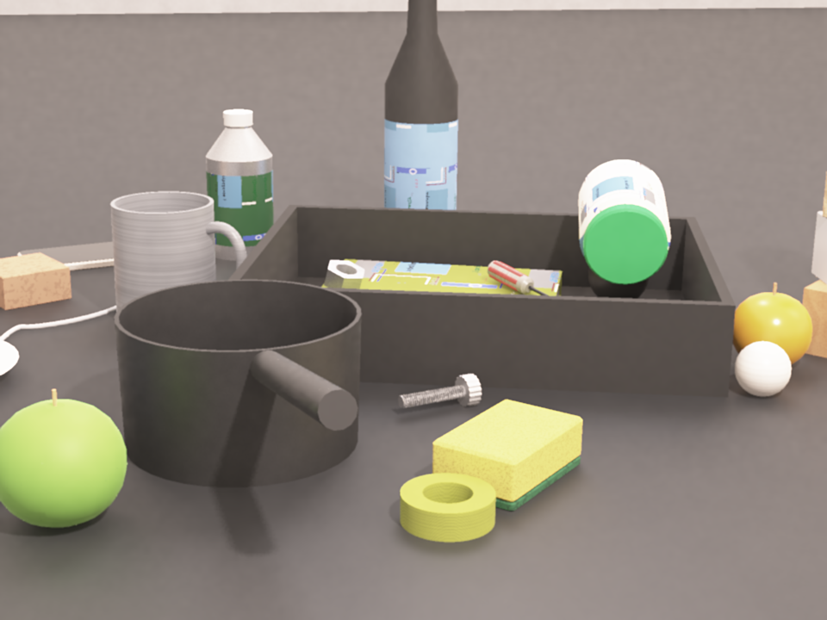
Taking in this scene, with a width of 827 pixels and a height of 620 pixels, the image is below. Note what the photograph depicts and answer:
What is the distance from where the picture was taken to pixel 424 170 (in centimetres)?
140.7

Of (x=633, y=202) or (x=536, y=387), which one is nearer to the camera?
(x=536, y=387)

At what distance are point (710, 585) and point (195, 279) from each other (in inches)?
23.49

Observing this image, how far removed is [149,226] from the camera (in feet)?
3.91

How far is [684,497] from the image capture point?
2.945 feet

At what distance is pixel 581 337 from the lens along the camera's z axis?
107.3cm

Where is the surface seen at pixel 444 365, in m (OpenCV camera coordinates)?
(0.024, 0.044, 1.090)

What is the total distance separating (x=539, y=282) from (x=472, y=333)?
0.731 ft

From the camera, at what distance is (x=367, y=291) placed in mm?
1081

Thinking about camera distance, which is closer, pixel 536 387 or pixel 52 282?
pixel 536 387

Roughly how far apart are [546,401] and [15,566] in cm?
43.4

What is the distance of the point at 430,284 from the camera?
1.27 meters

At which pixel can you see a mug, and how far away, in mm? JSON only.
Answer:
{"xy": [165, 242], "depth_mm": 1198}

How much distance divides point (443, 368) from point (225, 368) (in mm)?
257

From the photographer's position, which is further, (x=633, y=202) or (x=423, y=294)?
(x=633, y=202)

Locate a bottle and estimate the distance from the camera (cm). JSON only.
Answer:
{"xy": [240, 183], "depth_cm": 143.1}

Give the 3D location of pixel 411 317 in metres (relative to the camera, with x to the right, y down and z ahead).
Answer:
(-0.002, 0.006, 1.081)

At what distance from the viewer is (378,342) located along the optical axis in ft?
3.58

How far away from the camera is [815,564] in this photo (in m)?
0.81
